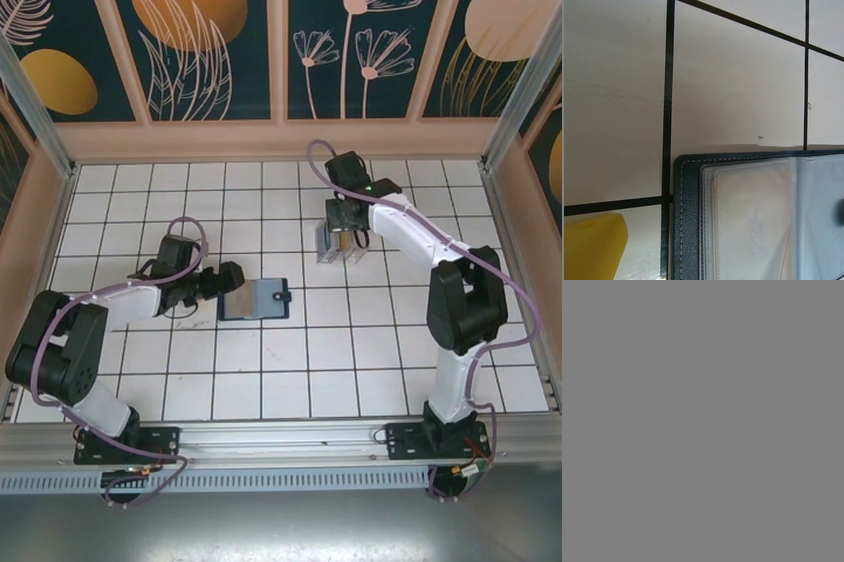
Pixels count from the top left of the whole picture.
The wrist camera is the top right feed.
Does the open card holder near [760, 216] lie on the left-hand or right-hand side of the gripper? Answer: Going by the photo, right.
